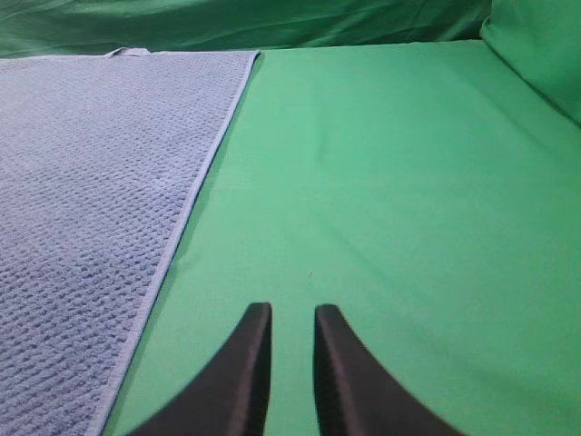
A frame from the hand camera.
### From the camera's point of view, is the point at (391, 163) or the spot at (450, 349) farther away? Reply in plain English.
Of the spot at (450, 349) and the point at (391, 163), the one farther from the camera is the point at (391, 163).

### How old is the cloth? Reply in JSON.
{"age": null, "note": "can't be told from the photo"}

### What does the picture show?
A speckled grey-blue cloth lies flat at the left of a smooth green surface, with two dark gripper fingers at the bottom edge.

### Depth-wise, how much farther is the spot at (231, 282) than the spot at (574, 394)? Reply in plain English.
The camera's distance to the spot at (231, 282) is greater than its distance to the spot at (574, 394) by 8.0 centimeters.

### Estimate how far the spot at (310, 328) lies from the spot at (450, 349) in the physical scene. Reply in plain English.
Measured in 3D, the distance from the spot at (450, 349) to the spot at (310, 328) is 7.8 centimeters.

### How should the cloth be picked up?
Pinch it by an edge.

